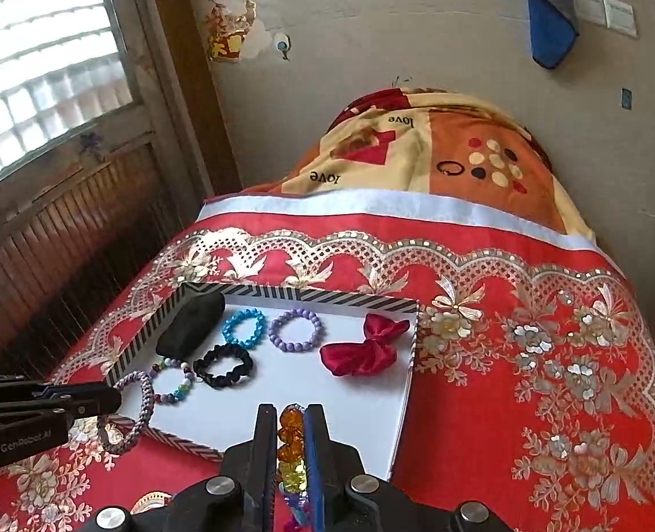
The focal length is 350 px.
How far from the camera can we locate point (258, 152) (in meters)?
0.931

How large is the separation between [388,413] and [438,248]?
0.257 metres

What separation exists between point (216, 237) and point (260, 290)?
20.0cm

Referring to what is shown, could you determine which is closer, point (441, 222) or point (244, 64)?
point (441, 222)

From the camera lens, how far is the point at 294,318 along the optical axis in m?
0.438

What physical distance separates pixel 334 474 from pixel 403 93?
776 millimetres

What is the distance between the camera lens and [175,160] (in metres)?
0.802

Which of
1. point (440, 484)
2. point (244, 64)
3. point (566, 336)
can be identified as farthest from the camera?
point (244, 64)

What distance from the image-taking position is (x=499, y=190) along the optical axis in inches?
20.38

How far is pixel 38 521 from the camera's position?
0.206 m

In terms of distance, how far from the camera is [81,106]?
0.534 m

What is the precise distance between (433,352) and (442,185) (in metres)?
0.288

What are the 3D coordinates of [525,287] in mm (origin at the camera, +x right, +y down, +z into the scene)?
(267, 18, 424)

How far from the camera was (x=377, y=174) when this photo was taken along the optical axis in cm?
57.8

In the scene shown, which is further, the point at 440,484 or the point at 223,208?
the point at 223,208

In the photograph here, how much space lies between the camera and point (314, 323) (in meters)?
0.419

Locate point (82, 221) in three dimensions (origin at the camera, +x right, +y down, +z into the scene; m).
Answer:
(-0.471, -0.107, 0.575)

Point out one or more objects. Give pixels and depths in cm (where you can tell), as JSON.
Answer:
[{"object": "red worktop", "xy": [537, 378], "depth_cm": 32.2}, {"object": "amber bead strand", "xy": [290, 436]}]
